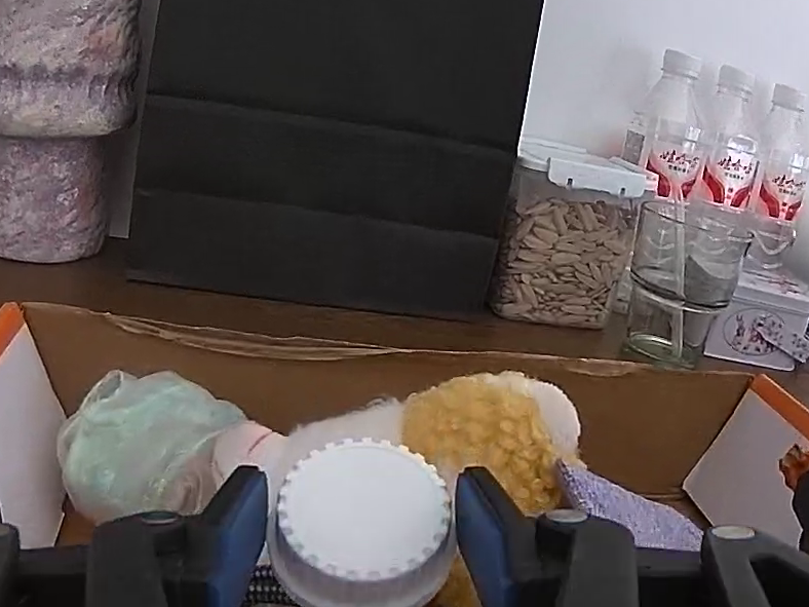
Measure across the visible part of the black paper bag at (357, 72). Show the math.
Actual span ≈ 24.8 cm
Endpoints: (155, 40), (525, 100)
Span in the image = √((525 − 155)² + (100 − 40)²) = 375 px
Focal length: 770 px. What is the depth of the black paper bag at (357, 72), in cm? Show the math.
Depth = focal length × actual span ÷ span in the image = 770 × 24.8 ÷ 375 = 50.9 cm
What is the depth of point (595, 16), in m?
0.592
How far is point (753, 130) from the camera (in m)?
0.610
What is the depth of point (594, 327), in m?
0.569
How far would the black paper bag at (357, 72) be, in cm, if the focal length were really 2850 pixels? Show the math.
Depth = focal length × actual span ÷ span in the image = 2850 × 24.8 ÷ 375 = 188.5 cm
